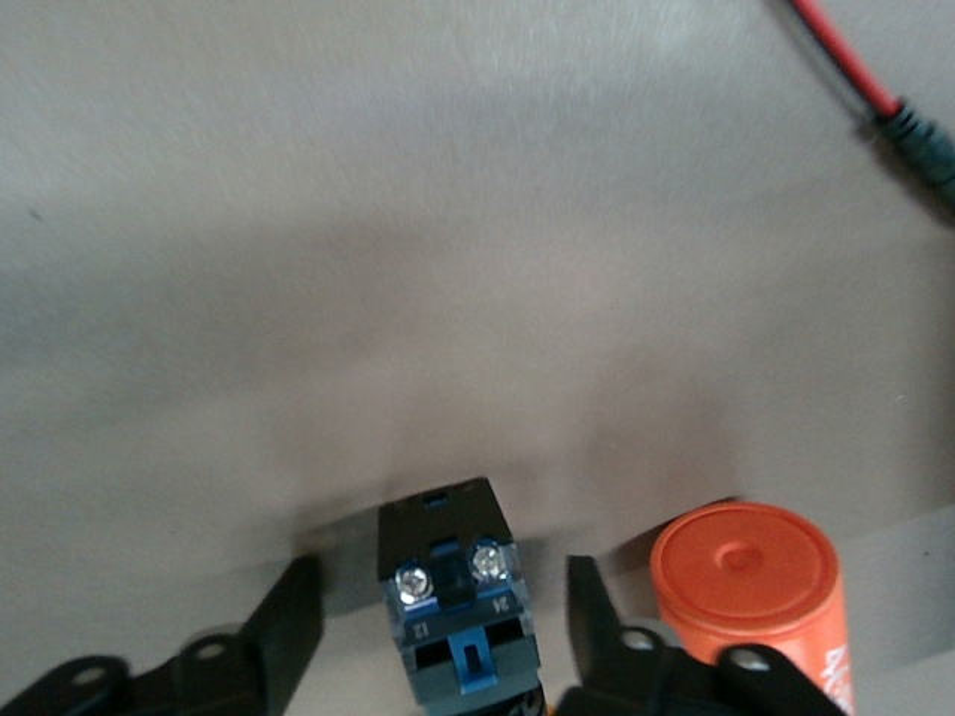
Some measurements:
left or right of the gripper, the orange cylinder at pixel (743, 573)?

right

